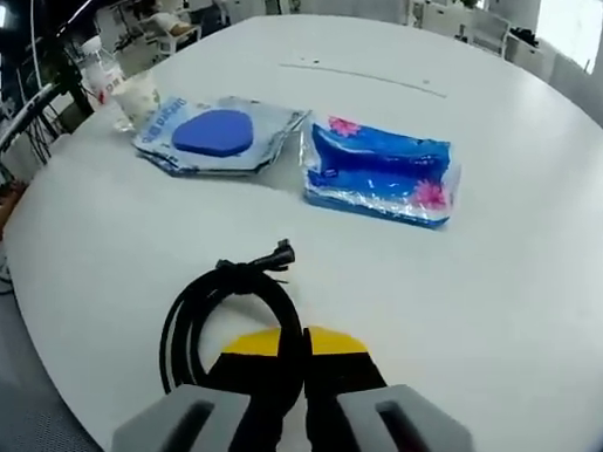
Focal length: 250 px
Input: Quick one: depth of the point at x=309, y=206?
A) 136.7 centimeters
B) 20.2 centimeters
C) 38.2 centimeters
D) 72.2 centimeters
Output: B) 20.2 centimeters
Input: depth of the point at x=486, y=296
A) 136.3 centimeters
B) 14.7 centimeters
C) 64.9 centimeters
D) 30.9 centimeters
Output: B) 14.7 centimeters
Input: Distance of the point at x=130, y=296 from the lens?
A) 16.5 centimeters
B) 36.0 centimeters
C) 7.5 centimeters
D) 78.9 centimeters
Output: A) 16.5 centimeters
